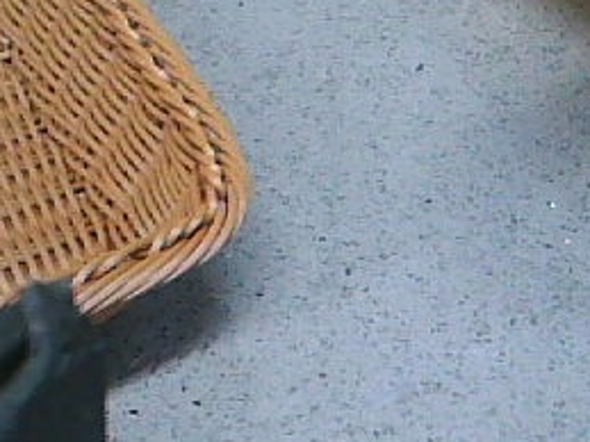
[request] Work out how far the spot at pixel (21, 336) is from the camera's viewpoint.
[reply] 0.100m.
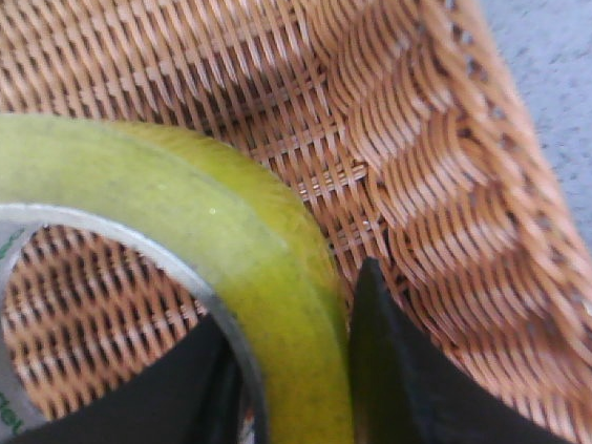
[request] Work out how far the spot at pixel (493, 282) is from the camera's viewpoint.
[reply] 0.152m.
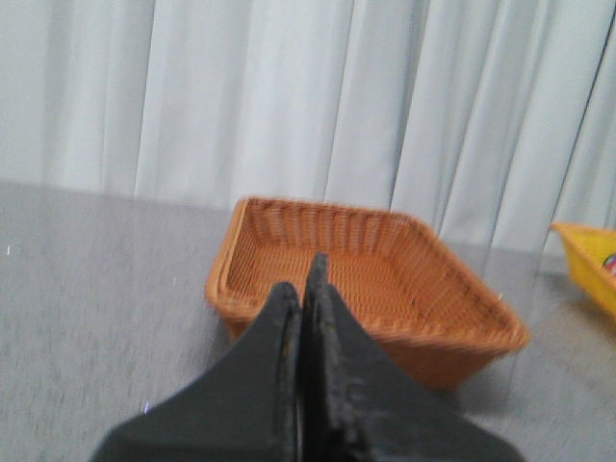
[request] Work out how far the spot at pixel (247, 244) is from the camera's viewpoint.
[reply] 0.536m.
